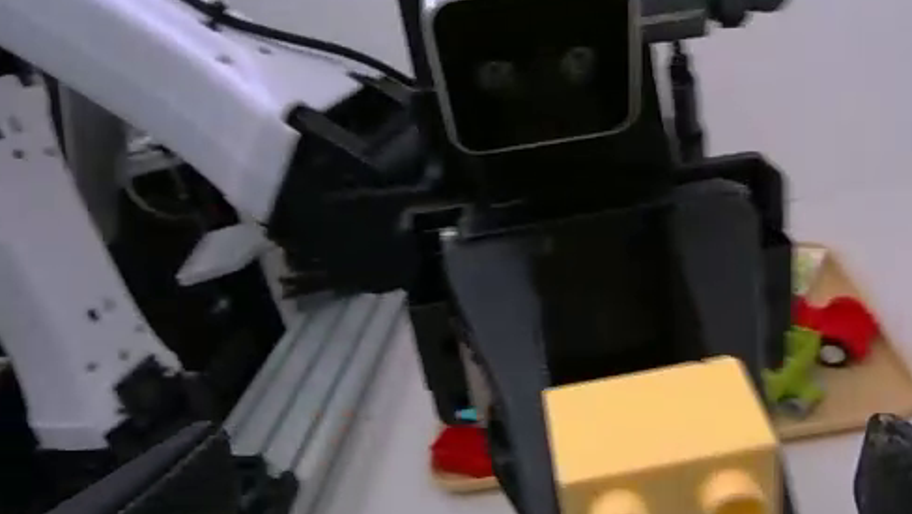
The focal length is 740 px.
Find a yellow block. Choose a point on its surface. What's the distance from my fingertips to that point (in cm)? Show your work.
Where the fingertips would meet: at (543, 458), depth ≈ 9.5 cm
Yellow block: at (668, 481), depth ≈ 10.2 cm
Ahead = object depth - fingertip depth = 10.2 - 9.5 = 0.7 cm
Right of the fingertips ≈ 1.7 cm
Down from the fingertips ≈ 0.6 cm
Total distance = √(ahead² + right² + down²) = √(0.7² + 1.7² + 0.6²) = 1.9 cm
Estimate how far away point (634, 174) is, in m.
0.190
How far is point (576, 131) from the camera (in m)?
0.171
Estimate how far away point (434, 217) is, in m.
0.195
